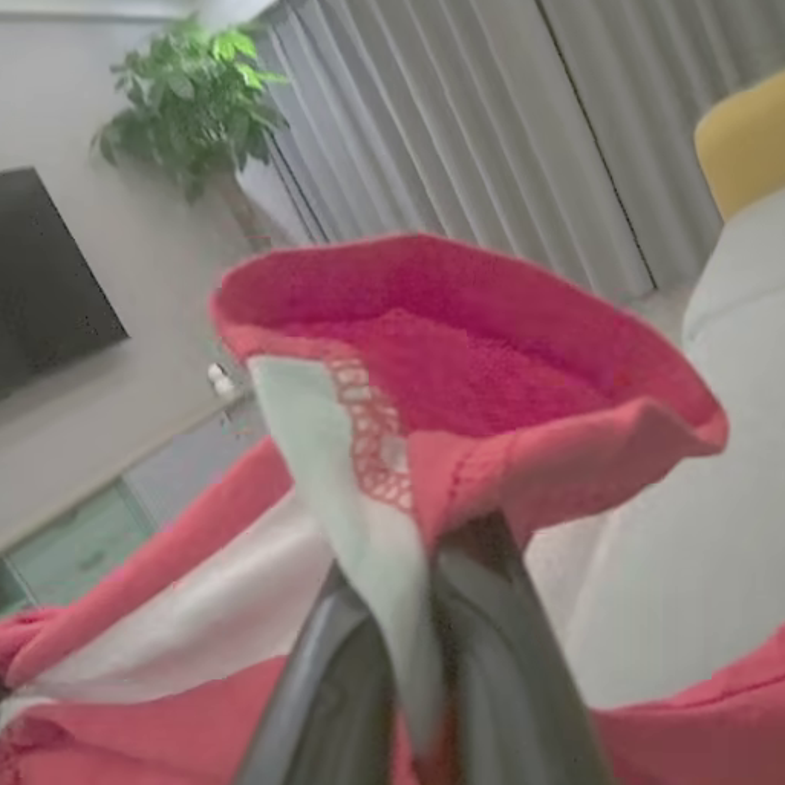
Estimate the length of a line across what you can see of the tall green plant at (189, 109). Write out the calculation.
True size ≈ 78.5 cm
Opposite edges: (104, 155), (263, 70)
Size in the image = √((263 − 104)² + (155 − 70)²) = 180 px
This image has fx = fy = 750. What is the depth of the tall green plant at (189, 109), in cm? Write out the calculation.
Distance = focal length × true size ÷ size in the image = 750 × 78.5 ÷ 180 = 327.1 cm
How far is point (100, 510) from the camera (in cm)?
229.0
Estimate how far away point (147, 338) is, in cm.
306.1
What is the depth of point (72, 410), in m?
2.685
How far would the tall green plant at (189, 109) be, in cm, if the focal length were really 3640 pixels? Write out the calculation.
Distance = focal length × true size ÷ size in the image = 3640 × 78.5 ÷ 180 = 1587.4 cm
